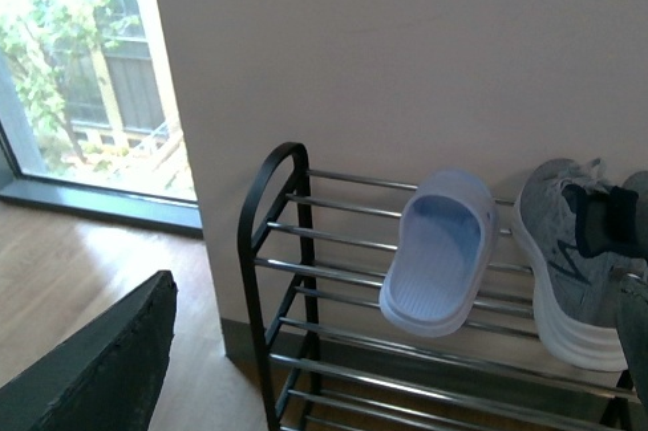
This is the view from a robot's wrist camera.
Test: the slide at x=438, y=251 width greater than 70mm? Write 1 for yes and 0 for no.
1
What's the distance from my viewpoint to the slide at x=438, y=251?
roughly 0.54m
